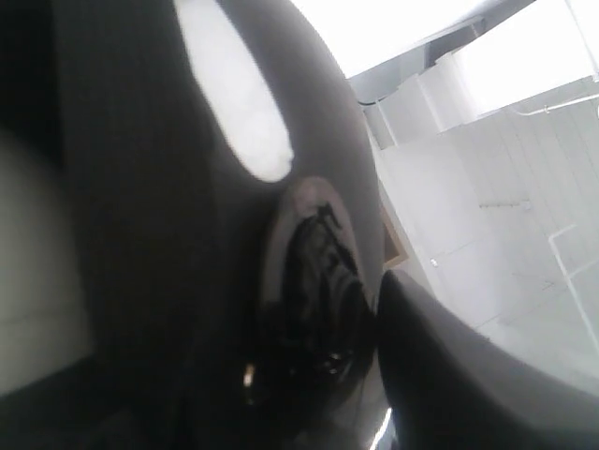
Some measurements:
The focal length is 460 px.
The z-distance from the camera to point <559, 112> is 374.5cm.
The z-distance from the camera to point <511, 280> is 488.8cm.
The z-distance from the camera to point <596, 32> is 235.0cm.
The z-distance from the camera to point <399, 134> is 464.1cm.
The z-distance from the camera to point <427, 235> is 485.7cm.
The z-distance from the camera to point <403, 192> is 489.1cm.
